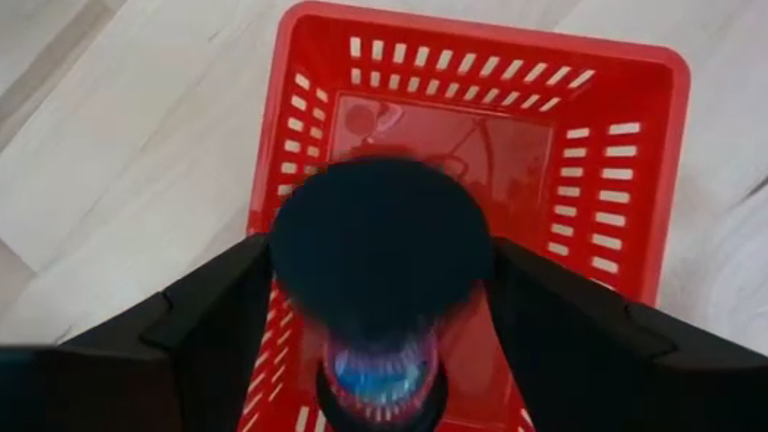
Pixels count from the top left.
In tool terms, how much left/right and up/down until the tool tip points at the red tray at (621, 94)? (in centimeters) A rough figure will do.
8 cm to the right; 3 cm up.
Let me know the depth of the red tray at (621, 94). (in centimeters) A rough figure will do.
Approximately 14 cm.
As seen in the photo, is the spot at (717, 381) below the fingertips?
Yes.
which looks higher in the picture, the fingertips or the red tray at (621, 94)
The red tray at (621, 94).
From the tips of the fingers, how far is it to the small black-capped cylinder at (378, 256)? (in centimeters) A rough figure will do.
Approximately 2 cm.
